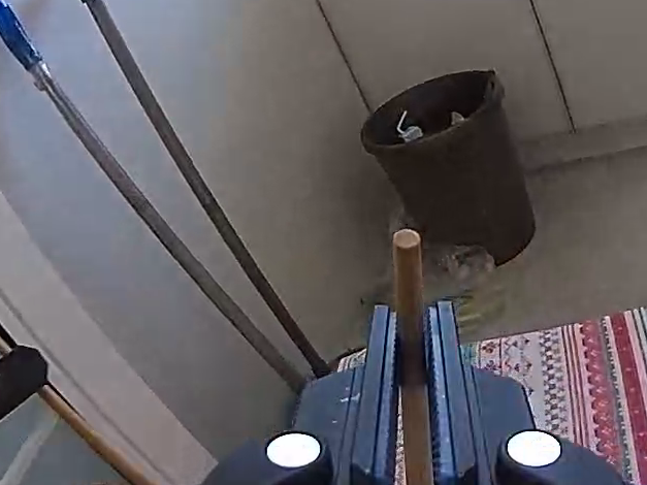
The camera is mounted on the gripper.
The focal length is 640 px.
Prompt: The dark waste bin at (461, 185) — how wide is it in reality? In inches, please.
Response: 8.7

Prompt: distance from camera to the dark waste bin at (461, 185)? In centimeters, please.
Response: 104.6

